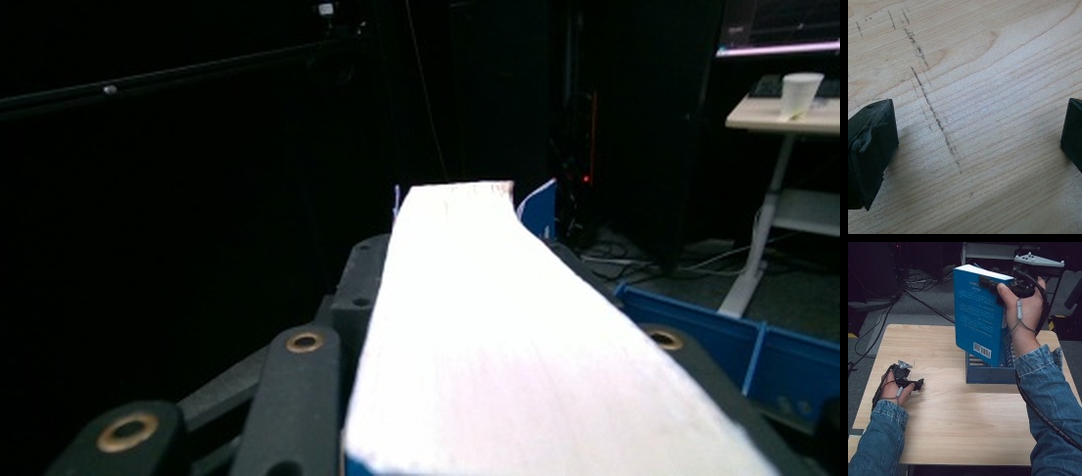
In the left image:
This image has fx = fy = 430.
camera range to the cup seen at (x=798, y=93) (feet): 3.6
pixel (x=645, y=151) depth (feet): 5.4
pixel (x=654, y=96) z distance from camera (feet): 5.0
pixel (x=200, y=68) range from camera (feet): 3.4
distance camera to the blue bin seen at (x=753, y=335) (feet): 0.9
pixel (x=403, y=56) depth value (feet): 4.5
pixel (x=780, y=113) observed depth (feet): 3.8
depth order pixel (x=667, y=262) vs pixel (x=335, y=44) - farther: pixel (x=667, y=262)
